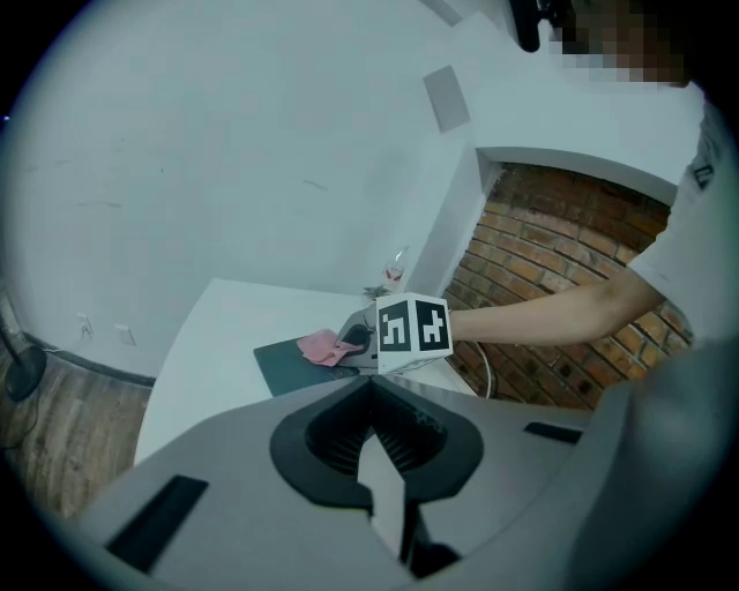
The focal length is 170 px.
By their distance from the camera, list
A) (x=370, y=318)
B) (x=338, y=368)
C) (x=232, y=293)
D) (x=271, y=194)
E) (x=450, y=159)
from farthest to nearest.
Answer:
(x=450, y=159) → (x=271, y=194) → (x=232, y=293) → (x=338, y=368) → (x=370, y=318)

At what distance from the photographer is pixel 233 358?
0.767 feet

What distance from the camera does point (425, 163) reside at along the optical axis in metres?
0.557

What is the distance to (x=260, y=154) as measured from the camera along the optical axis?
367 mm

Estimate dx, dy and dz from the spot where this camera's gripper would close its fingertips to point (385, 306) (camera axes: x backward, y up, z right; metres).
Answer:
(-0.097, 0.038, 0.012)

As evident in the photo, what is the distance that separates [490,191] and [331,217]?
0.610m

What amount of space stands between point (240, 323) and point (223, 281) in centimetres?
19.0

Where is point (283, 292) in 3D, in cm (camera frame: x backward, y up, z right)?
(-46.7, 0.2, -24.0)

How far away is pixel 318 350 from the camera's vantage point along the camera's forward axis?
288mm

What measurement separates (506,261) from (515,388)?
411 mm

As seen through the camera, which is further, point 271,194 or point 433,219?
point 433,219

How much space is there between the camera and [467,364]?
56.8 cm

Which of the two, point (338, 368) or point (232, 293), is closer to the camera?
point (338, 368)

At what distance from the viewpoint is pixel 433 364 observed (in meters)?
0.415

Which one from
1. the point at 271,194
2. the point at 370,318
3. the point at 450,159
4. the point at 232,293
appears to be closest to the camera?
the point at 370,318

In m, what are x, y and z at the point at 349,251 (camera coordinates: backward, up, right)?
(-0.621, 0.154, -0.069)

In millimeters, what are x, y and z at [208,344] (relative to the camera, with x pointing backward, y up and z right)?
(-229, -87, -271)

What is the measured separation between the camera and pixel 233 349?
248 mm

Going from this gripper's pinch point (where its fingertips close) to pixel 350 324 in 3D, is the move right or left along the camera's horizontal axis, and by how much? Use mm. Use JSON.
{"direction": "left", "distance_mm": 38}

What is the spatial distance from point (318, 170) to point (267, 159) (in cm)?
15.2

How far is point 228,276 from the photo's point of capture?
484 mm

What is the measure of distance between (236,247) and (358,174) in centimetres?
45.3

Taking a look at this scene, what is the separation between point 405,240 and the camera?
651mm

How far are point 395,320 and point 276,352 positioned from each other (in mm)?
213

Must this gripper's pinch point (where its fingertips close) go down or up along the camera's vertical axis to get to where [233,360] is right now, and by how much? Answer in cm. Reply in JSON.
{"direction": "down", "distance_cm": 5.5}

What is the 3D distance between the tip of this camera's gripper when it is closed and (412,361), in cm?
6.5
